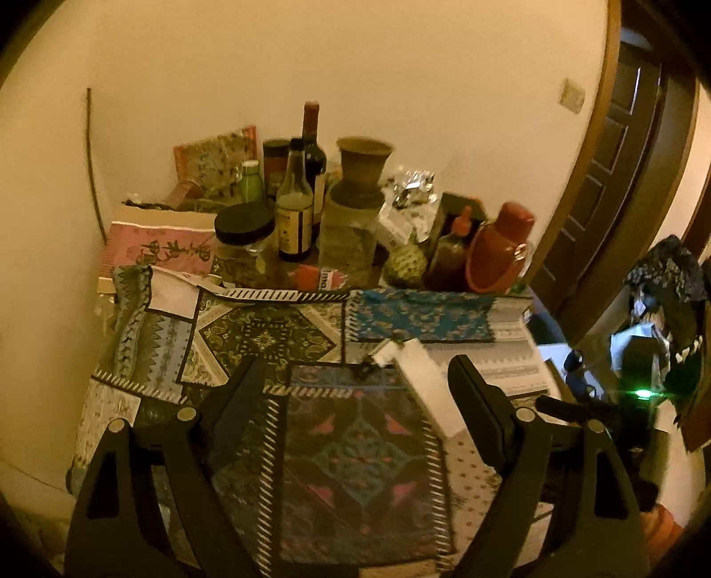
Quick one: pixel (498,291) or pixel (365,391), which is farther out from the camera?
Pixel (498,291)
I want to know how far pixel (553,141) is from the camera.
Approximately 52.5 cm
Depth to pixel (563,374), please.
Approximately 111.3 cm
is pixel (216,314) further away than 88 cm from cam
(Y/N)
N
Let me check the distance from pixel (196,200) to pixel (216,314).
Approximately 23.7 cm
